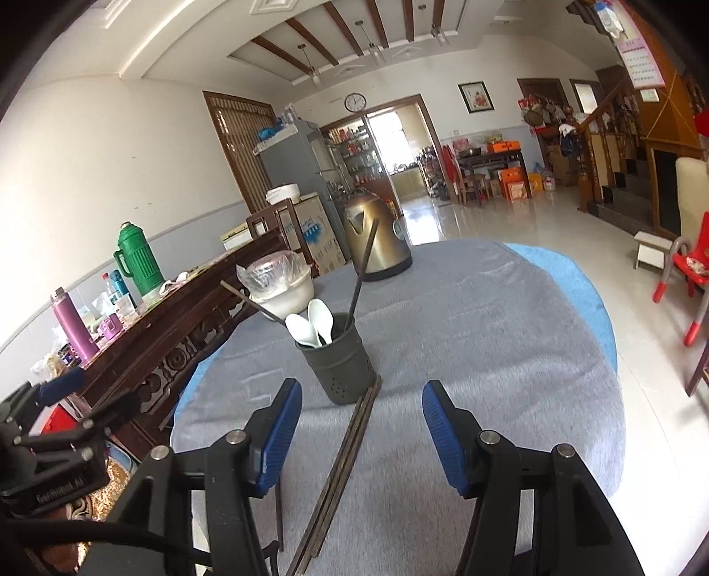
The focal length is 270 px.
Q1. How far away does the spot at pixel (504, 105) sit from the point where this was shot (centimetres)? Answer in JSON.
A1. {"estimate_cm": 298.0}

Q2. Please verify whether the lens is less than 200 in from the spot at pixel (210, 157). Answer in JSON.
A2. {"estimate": true}

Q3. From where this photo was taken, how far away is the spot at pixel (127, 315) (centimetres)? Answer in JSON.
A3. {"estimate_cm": 75.5}

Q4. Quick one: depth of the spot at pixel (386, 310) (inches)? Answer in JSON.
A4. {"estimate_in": 20.6}

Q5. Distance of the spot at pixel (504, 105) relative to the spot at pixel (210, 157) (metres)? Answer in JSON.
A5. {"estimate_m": 4.334}

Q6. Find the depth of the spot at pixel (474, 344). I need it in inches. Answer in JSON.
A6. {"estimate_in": 13.7}

